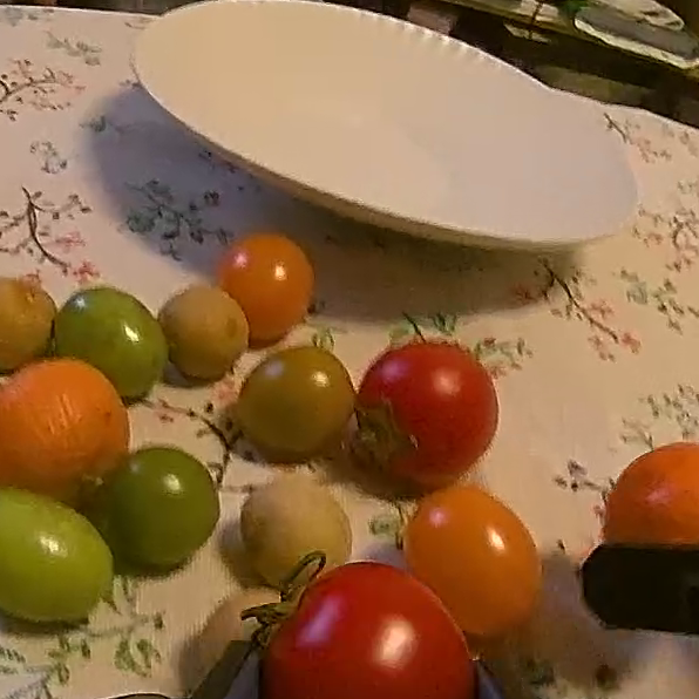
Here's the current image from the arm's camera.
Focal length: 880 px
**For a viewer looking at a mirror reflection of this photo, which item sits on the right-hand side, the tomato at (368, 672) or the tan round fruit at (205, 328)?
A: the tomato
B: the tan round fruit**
B: the tan round fruit

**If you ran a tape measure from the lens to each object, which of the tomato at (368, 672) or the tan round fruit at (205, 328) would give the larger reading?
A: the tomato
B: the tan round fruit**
B: the tan round fruit

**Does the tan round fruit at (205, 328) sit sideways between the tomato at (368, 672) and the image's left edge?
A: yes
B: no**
A: yes

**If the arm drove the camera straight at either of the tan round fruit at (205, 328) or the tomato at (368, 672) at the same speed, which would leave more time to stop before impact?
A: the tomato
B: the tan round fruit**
B: the tan round fruit

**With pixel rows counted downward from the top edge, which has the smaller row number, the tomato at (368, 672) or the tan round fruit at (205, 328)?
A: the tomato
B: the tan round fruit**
B: the tan round fruit

